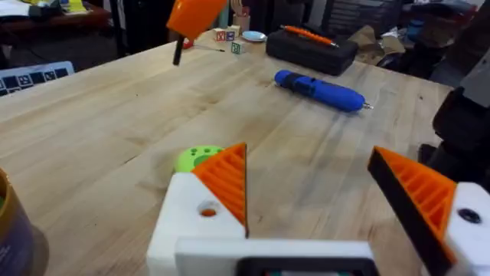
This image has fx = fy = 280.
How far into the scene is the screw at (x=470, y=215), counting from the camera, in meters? Approximately 0.112 meters
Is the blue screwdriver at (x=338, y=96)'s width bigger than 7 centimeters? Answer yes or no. No
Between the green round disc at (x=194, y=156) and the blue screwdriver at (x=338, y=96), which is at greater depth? The blue screwdriver
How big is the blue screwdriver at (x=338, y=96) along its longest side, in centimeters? Approximately 22.9 centimeters
